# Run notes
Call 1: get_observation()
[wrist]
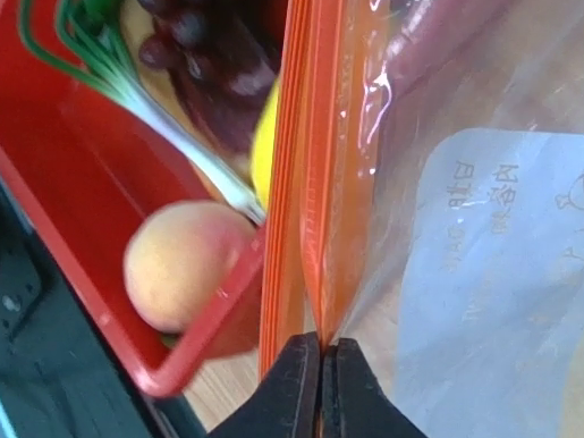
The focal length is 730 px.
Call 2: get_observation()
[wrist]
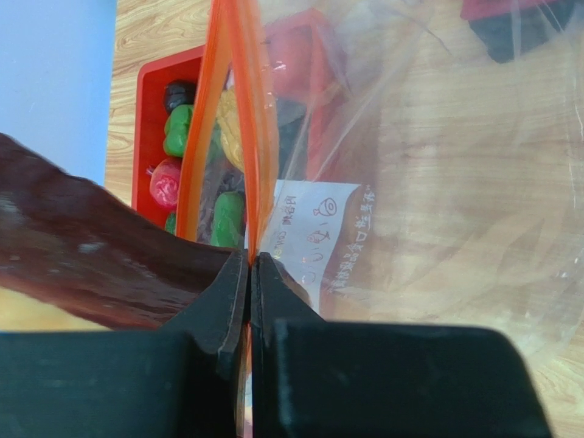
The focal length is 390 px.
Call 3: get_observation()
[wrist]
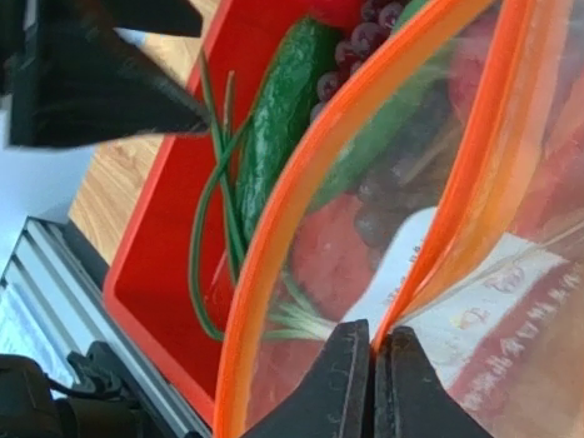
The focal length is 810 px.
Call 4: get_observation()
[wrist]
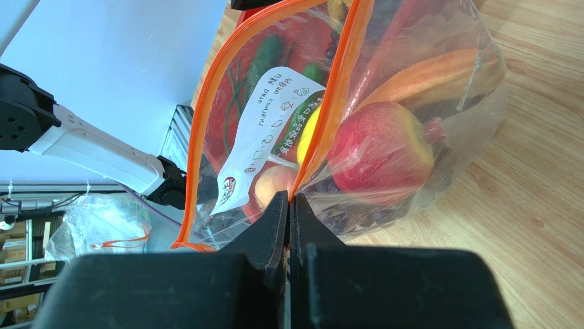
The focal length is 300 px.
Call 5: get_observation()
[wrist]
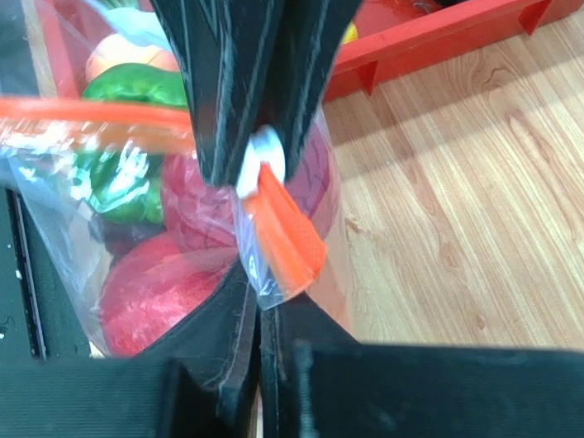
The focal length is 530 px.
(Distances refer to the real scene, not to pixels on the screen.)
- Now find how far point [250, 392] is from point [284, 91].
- 0.059 m
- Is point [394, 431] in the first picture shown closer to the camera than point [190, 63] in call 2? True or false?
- true
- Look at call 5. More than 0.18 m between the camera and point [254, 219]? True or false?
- false
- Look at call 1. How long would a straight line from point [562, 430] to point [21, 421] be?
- 0.411 m
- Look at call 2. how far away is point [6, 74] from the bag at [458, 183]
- 0.704 m
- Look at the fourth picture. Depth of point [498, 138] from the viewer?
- 0.287 m
